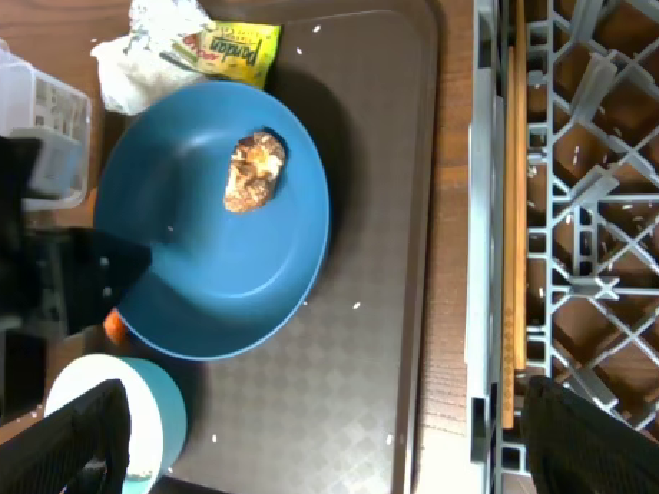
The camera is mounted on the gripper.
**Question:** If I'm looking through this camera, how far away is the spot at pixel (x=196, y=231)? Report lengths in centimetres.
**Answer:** ~39.1 cm

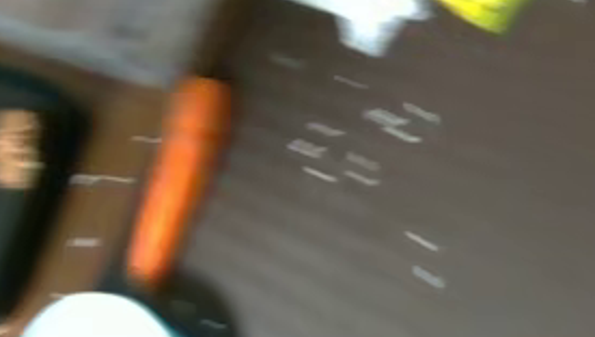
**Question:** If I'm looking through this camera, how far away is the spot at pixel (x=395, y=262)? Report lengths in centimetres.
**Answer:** ~37.6 cm

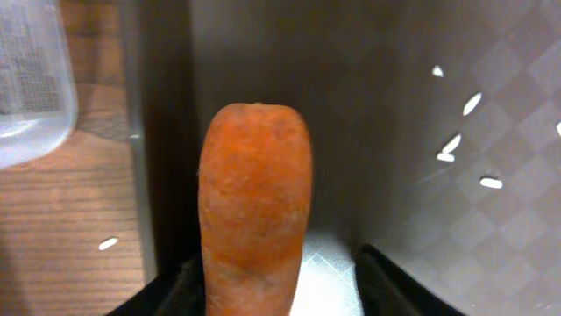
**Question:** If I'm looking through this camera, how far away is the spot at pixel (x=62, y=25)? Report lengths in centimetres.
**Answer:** ~7.8 cm

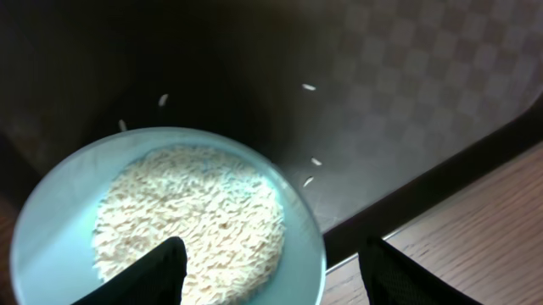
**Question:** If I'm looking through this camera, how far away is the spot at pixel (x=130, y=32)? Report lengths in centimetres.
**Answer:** ~12.9 cm

